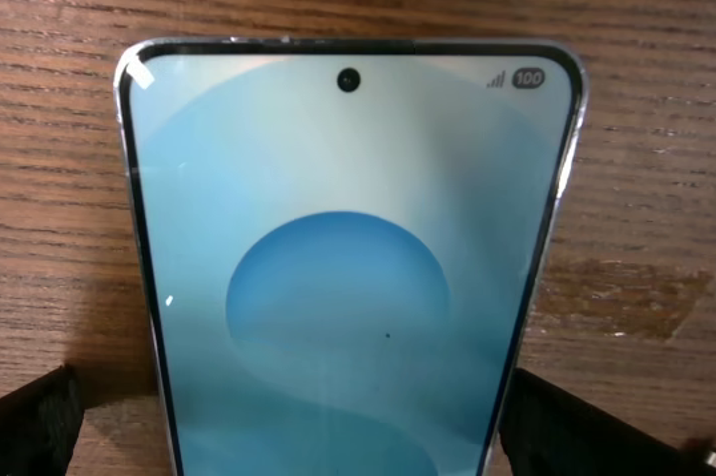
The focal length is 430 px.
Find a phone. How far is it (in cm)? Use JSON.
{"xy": [349, 164], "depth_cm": 7.3}
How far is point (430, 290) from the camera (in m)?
0.082
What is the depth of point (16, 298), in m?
0.088
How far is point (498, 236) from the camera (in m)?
0.078
